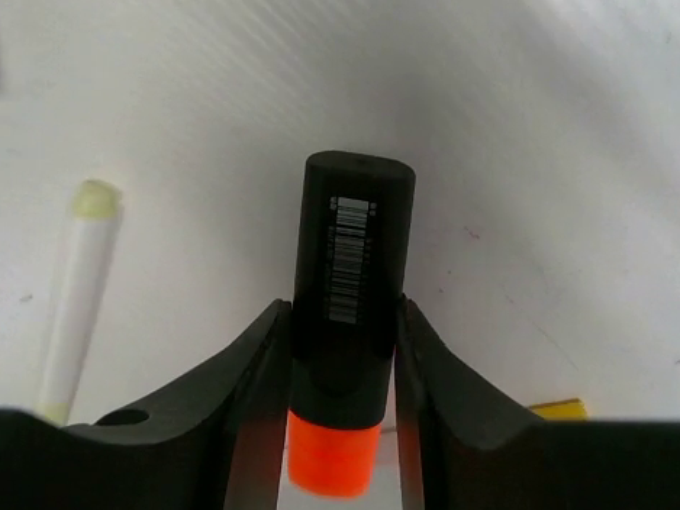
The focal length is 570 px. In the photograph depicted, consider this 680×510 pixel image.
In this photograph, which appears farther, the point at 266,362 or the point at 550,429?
the point at 266,362

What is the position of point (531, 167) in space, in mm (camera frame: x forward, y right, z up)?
(155, 53, 24)

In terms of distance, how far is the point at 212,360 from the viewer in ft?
0.335

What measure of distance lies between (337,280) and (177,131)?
72 mm

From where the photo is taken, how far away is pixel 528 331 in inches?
7.10

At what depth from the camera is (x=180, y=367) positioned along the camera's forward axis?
8.39 inches

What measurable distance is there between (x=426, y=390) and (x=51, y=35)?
145mm

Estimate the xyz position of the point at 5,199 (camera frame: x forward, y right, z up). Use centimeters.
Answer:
(19.0, -10.9, 1.8)

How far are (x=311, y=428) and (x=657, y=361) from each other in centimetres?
11.4

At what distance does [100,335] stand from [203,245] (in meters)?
0.060

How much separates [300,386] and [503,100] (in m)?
0.092

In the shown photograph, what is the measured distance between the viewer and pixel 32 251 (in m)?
0.199

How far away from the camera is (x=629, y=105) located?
0.468 ft

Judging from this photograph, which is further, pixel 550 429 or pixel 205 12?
pixel 205 12

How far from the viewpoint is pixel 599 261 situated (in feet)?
0.541

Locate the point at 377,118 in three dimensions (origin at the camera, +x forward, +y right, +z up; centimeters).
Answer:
(15.6, 1.1, 3.8)

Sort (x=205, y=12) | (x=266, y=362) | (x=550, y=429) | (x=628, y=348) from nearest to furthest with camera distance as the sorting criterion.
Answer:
(x=550, y=429)
(x=266, y=362)
(x=205, y=12)
(x=628, y=348)

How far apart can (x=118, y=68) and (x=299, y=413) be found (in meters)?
0.108

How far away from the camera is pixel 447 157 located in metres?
0.158

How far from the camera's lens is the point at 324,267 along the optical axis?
5.24 inches

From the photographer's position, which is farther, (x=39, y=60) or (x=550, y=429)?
(x=39, y=60)

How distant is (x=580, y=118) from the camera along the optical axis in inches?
5.76

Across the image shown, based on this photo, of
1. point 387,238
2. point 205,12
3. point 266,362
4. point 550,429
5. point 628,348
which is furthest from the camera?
point 628,348
